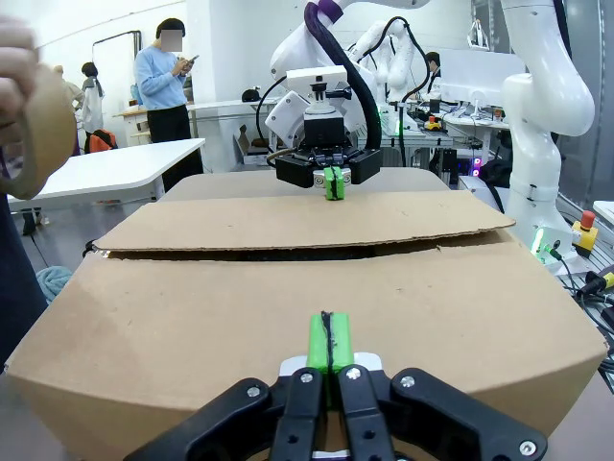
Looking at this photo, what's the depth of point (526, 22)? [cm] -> 41.7 centimeters
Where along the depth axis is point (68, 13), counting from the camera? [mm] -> 3707 millimeters
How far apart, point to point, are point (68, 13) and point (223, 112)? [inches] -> 141.9 inches
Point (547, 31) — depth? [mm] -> 404 millimeters
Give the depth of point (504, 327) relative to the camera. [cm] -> 16.5 centimeters
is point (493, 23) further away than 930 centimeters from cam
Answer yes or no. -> no
